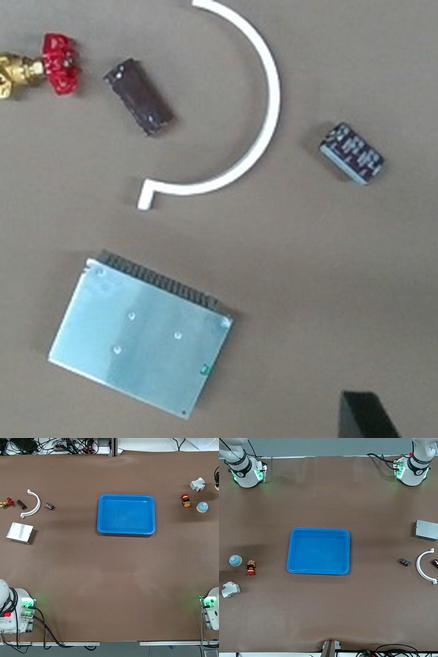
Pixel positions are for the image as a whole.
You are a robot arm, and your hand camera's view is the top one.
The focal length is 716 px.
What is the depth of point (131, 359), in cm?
59.9
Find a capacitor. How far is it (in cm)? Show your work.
Location: (140, 96)
Opposite edges: (116, 64), (166, 130)
Size in pixels = √((166 − 116)² + (130 − 64)²) = 83 px
True size ≈ 6.7 cm
Depth = focal length × true size ÷ size in pixels = 716 × 6.7 ÷ 83 = 57.8 cm
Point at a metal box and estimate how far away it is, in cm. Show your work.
Location: (144, 339)
Opposite edges: (70, 303), (214, 365)
Size in pixels = √((214 − 70)² + (365 − 303)²) = 157 px
True size ≈ 13.1 cm
Depth = focal length × true size ÷ size in pixels = 716 × 13.1 ÷ 157 = 59.7 cm
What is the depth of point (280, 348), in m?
0.63
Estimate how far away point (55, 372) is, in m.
0.65
